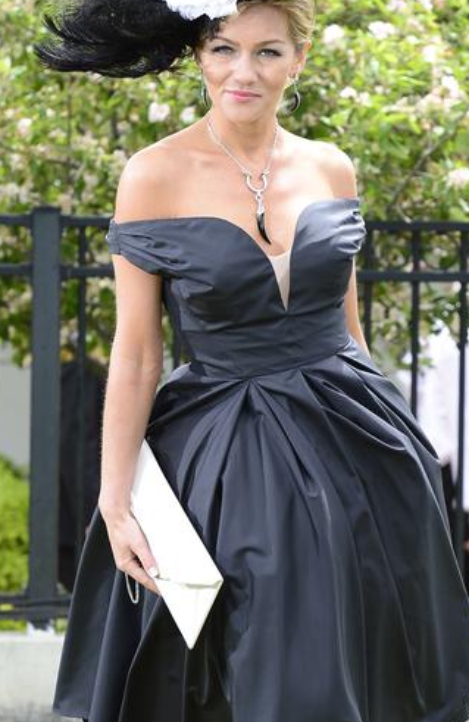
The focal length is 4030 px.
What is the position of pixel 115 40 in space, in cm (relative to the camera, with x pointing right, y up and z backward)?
(-23, 61, -763)

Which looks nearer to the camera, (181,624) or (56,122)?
(181,624)

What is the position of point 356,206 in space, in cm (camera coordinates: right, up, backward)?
(24, 30, -778)

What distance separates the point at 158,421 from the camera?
25.2ft

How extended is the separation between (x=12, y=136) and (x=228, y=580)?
21.7 feet

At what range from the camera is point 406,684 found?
7.42 m

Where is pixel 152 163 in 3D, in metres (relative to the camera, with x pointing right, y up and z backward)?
(-0.15, 0.36, -7.39)

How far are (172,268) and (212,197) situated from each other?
0.51 feet

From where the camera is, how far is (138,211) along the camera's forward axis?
738 cm

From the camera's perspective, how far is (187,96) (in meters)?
13.1

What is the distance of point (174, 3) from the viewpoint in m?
7.23

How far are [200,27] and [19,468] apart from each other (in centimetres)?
1294

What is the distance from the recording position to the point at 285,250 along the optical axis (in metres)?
7.37

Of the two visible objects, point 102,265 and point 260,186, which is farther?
point 102,265

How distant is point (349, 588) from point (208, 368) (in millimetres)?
587

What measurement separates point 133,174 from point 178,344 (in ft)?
17.3

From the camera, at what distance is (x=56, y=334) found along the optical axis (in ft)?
41.5

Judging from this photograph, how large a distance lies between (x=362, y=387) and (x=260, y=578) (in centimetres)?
61

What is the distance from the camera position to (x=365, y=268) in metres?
13.2

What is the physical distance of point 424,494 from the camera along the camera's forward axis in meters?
7.46

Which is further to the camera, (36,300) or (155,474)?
(36,300)
